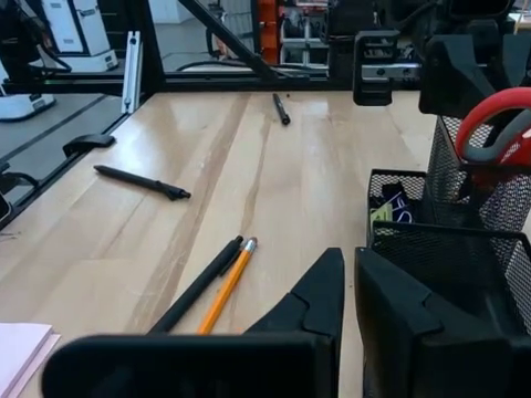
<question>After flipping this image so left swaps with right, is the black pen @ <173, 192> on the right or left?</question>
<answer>right</answer>
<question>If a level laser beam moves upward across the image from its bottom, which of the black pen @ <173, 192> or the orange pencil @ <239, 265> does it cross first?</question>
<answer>the orange pencil</answer>
